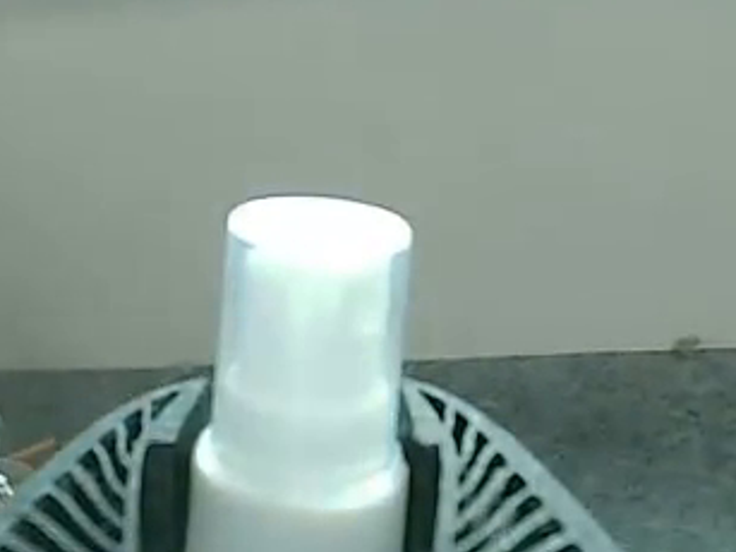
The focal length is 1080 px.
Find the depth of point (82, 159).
around 542 mm
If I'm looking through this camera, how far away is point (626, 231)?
around 499 mm
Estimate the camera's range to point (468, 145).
around 492 mm
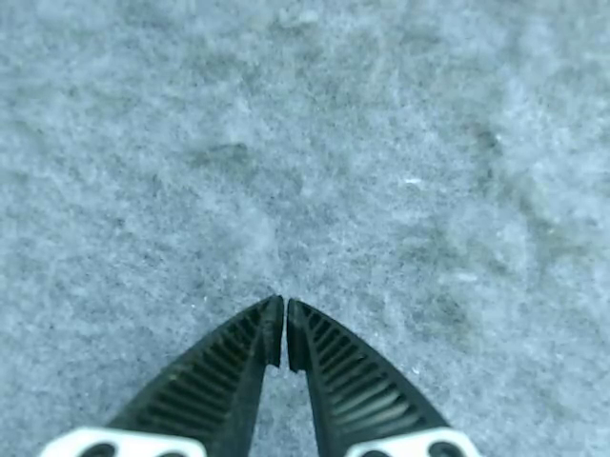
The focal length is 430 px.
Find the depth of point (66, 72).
around 146 mm
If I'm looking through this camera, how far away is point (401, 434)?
around 78 mm
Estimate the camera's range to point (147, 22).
around 148 mm
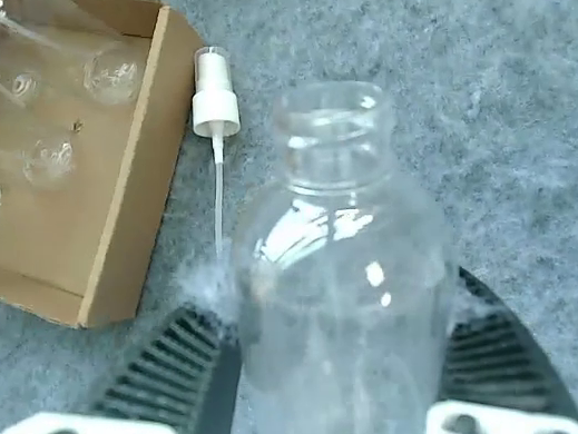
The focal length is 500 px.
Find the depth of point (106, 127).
around 279 mm
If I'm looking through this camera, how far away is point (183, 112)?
around 254 mm
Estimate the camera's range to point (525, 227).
around 212 mm
